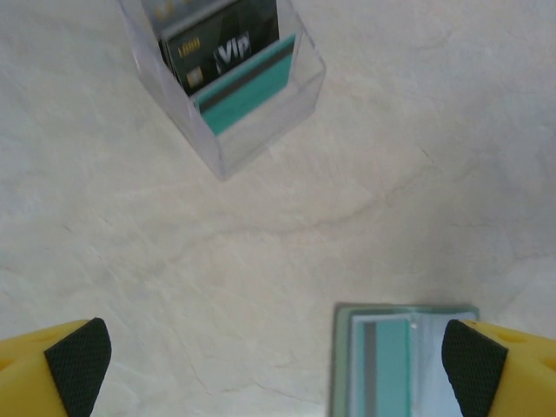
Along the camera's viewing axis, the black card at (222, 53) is 22.3 centimeters out.
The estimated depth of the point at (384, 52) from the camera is 32.3 centimeters.
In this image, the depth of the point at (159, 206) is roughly 24.7 centimeters.
